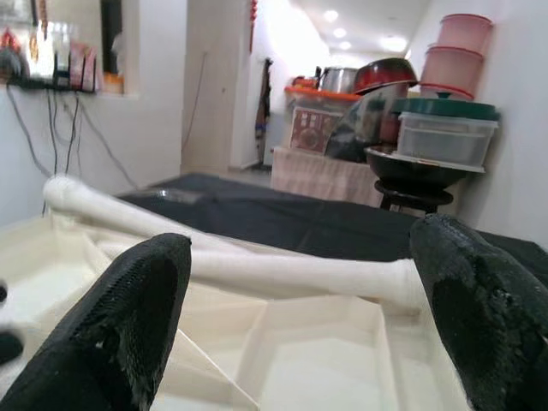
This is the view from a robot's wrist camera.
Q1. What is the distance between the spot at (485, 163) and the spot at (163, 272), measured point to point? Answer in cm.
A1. 119.0

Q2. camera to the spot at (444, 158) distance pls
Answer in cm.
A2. 104.1

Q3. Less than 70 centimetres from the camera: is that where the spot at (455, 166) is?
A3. no

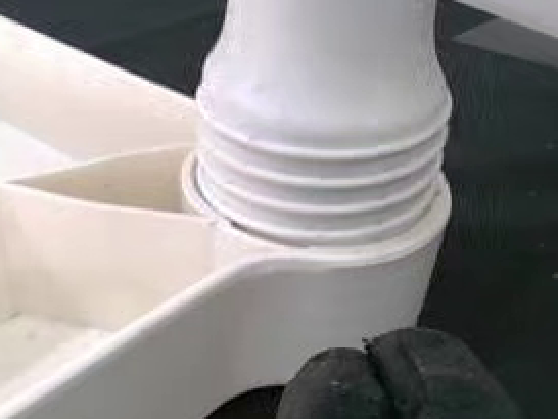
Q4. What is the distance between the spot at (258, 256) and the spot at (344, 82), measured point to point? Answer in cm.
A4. 4.0

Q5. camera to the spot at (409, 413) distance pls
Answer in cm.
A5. 7.4

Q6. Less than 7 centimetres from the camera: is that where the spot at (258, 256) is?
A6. no

